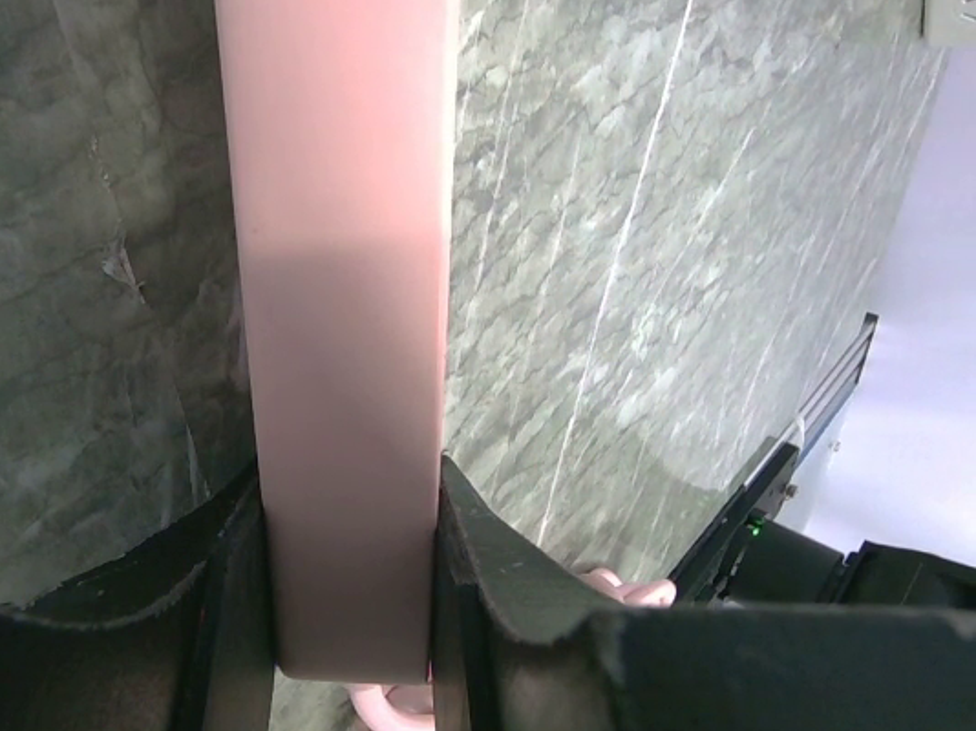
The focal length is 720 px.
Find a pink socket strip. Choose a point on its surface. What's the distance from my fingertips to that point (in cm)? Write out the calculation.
Where the fingertips would meet: pixel (360, 466), depth ≈ 14.9 cm
Pink socket strip: pixel (337, 28), depth ≈ 7.6 cm
Ahead = object depth - fingertip depth = 7.6 - 14.9 = -7.3 cm
Right of the fingertips ≈ 0.0 cm
Down from the fingertips ≈ -5.5 cm
Total distance = sqrt(ahead^2 + right^2 + down^2) = sqrt((-7.3)^2 + 0.0^2 + (-5.5)^2) = 9.1 cm
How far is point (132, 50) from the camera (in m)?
0.102
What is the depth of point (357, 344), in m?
0.093
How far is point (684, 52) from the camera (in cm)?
21.7
